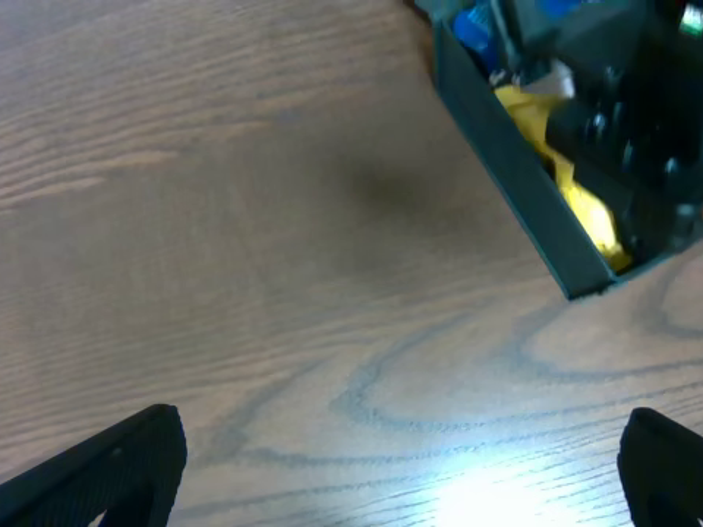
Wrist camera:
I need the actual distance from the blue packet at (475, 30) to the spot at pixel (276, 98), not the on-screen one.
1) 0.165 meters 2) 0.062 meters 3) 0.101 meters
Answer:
1) 0.165 meters
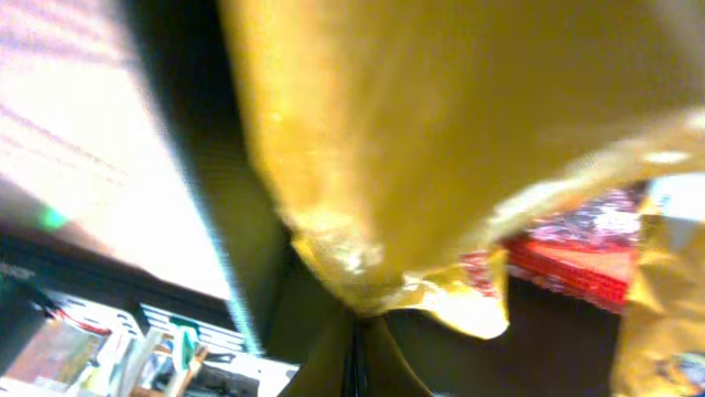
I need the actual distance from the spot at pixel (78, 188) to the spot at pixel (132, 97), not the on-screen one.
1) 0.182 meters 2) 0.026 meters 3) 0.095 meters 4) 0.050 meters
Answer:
3) 0.095 meters
